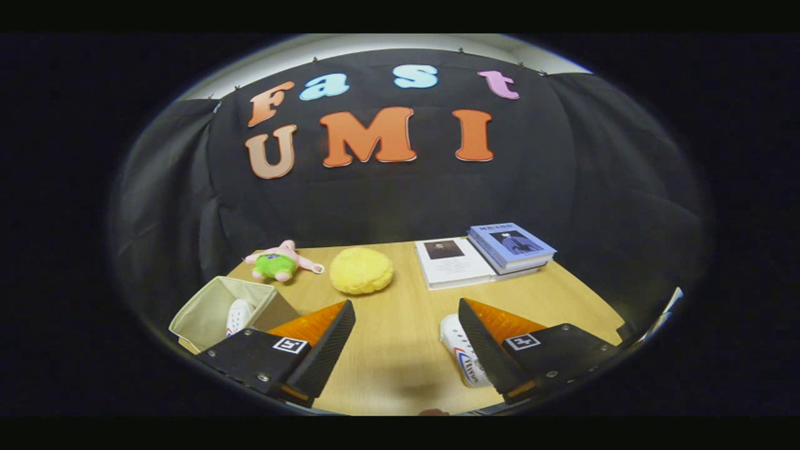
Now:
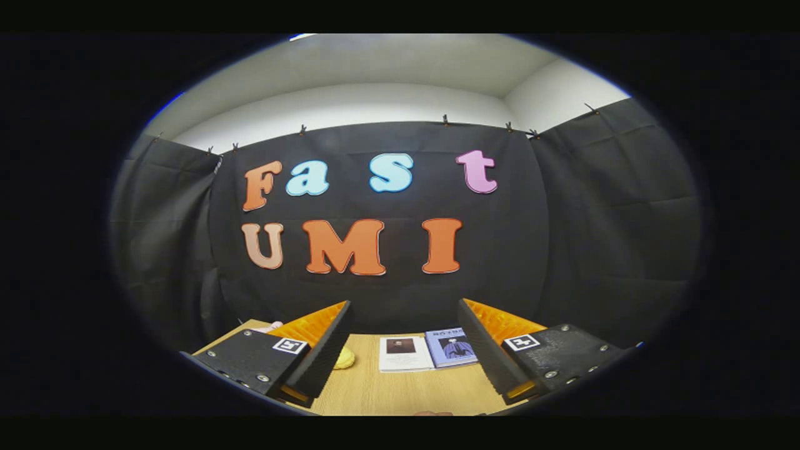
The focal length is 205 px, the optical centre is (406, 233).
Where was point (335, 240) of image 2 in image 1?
[358, 128]
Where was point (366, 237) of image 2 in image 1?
[394, 123]
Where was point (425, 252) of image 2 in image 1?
[457, 139]
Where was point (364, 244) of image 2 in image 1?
[391, 130]
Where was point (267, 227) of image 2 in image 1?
[277, 132]
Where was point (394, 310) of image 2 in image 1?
[427, 199]
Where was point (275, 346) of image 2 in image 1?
on the gripper
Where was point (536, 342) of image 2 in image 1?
on the gripper
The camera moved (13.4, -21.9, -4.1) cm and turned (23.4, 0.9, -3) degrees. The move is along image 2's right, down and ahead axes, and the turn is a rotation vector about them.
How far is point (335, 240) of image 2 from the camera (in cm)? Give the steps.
In image 1: (358, 128)
Lens distortion: too large to triangulate
Depth ≈ 88.0 cm
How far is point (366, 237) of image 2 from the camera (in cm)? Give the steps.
In image 1: (394, 123)
Lens distortion: too large to triangulate
Depth ≈ 88.6 cm
